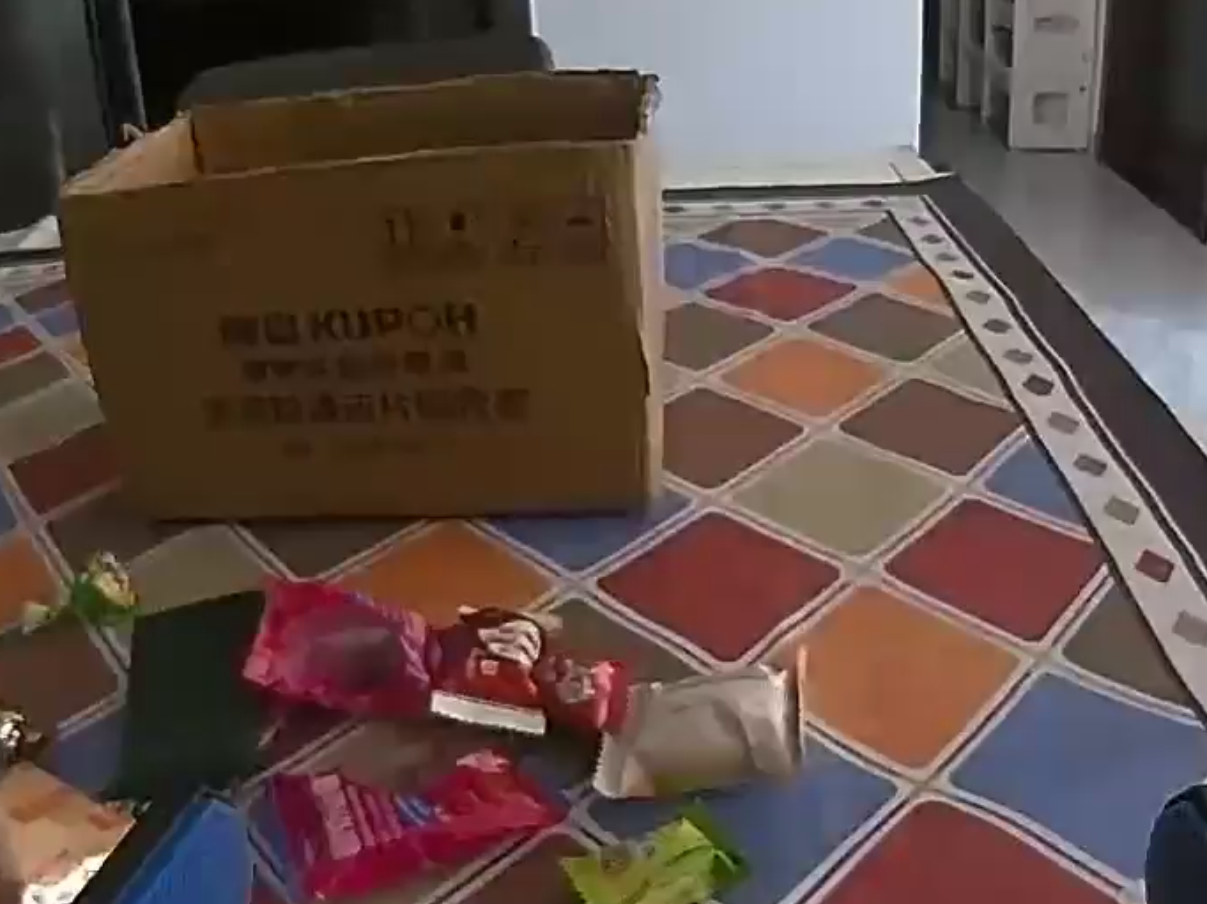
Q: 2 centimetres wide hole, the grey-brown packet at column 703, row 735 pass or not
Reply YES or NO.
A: NO
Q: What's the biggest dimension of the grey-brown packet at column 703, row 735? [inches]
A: About 2.3 inches
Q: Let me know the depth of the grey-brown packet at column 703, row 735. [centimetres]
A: About 29.6 centimetres
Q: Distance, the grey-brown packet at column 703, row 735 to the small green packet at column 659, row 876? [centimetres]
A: About 4.7 centimetres
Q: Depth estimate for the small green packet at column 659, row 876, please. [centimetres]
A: About 26.1 centimetres
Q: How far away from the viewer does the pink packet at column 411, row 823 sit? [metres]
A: About 0.274 metres
